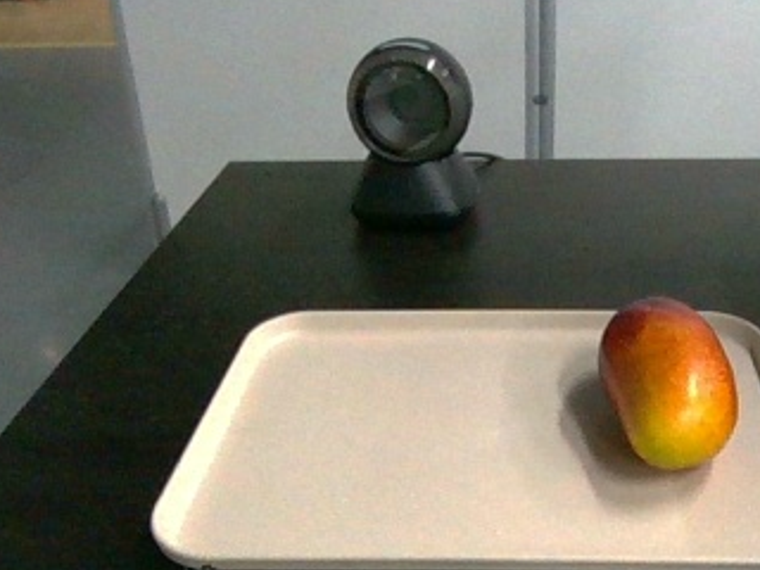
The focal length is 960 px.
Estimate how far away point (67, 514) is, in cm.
44.6
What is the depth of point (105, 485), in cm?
46.3
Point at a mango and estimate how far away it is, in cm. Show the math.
Location: (668, 385)
Edges: (614, 407), (728, 360)
Size in the image = √((728 − 614)² + (407 − 360)²) = 123 px
Physical size ≈ 5.9 cm
Depth = focal length × physical size / size in the image = 960 × 5.9 / 123 = 46.0 cm
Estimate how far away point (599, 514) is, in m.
0.44
